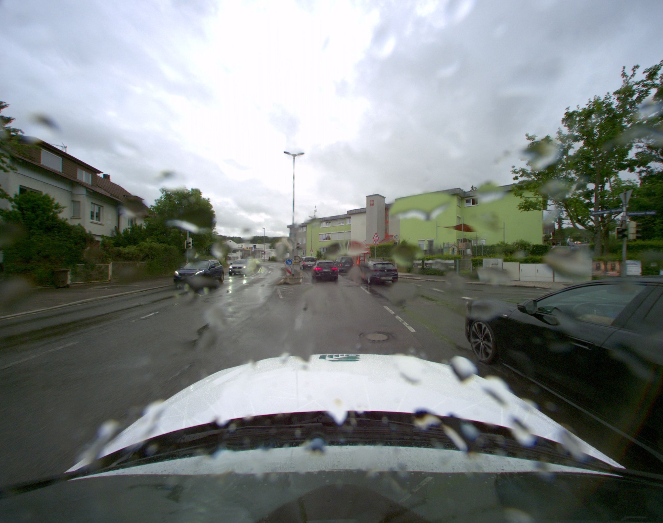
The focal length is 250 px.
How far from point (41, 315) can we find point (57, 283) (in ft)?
24.0

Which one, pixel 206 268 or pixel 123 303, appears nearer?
pixel 123 303

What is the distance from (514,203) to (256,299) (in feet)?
120

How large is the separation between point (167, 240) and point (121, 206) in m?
4.92

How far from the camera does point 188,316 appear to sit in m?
6.79

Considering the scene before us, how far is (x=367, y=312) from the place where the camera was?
24.0 ft

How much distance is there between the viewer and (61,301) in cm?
912

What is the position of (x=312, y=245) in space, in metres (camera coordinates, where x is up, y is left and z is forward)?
(3.67, 5.76, 61.29)

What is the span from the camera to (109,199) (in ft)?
71.8

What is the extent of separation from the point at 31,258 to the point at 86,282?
8.08 ft

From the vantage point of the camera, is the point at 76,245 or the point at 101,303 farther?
the point at 76,245

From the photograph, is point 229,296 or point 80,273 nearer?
point 229,296

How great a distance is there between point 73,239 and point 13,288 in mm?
3152

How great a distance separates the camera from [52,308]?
27.3 ft

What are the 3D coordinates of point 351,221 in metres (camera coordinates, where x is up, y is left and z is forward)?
(7.66, -3.00, 50.14)

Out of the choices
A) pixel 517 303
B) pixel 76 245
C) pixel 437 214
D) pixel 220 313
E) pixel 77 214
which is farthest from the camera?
pixel 437 214

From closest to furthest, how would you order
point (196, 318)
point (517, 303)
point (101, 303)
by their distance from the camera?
point (517, 303) → point (196, 318) → point (101, 303)

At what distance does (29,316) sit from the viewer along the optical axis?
7.11m

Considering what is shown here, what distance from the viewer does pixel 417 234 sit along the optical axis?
126 ft

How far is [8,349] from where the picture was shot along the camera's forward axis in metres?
10.9

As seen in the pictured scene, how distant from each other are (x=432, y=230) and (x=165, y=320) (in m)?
36.5

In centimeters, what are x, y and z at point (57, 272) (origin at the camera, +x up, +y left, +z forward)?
(-59, 1381, 1229)

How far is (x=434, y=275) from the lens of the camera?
19864 millimetres
